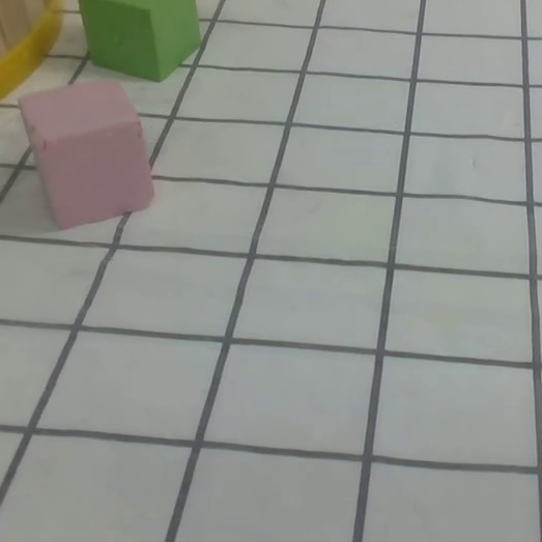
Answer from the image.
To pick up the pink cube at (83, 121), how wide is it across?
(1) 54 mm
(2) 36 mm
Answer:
(2)
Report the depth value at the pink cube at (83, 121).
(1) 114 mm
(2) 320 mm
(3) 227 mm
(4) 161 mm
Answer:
(2)
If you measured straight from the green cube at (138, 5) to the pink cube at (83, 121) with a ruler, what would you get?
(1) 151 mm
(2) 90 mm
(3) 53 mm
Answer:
(2)
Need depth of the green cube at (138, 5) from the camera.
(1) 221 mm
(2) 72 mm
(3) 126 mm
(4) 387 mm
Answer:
(4)
